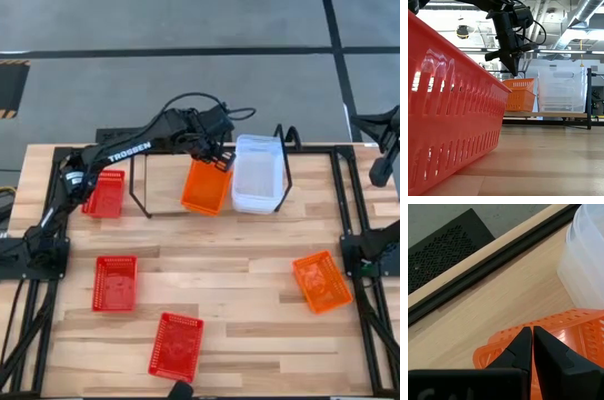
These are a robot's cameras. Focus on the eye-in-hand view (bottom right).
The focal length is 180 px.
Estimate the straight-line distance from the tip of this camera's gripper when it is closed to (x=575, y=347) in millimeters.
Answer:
90

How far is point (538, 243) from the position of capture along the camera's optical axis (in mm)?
286

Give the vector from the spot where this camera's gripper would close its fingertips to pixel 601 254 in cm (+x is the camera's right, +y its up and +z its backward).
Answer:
(5.8, 5.7, -2.5)

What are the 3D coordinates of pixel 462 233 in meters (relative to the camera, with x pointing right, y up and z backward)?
(-0.146, 0.233, -0.605)

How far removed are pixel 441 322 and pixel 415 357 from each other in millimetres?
56

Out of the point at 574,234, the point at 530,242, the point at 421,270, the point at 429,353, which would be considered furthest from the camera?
the point at 421,270

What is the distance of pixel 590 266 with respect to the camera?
0.148m

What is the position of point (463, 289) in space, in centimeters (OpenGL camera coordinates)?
(-6.6, 2.0, -28.1)

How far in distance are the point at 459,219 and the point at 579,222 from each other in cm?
56.4

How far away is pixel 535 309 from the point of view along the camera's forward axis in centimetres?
23.8

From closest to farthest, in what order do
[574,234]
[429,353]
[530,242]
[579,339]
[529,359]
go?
1. [529,359]
2. [574,234]
3. [579,339]
4. [429,353]
5. [530,242]

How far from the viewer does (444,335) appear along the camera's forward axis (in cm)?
23.5

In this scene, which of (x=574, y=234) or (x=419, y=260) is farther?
(x=419, y=260)

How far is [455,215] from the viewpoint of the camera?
49.46 inches

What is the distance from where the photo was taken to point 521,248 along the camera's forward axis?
27.8 centimetres

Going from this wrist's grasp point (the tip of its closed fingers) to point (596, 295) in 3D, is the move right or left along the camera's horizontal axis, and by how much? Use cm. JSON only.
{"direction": "right", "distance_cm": 6.9}

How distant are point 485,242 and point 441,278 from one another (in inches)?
13.66

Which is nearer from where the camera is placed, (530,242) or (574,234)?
(574,234)

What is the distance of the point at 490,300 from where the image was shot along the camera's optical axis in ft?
0.791

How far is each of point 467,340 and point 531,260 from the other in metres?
0.142

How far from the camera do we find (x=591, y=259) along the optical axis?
0.466 feet

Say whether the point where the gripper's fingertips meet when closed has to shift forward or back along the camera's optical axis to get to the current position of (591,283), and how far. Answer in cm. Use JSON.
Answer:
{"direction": "forward", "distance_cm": 5.1}

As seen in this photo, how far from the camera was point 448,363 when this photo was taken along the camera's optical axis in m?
0.230

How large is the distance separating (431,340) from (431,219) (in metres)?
1.275

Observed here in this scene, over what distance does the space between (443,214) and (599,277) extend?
4.502 feet

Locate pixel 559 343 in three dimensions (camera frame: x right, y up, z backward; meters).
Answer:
(0.024, -0.019, -0.079)

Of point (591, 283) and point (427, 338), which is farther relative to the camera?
point (427, 338)
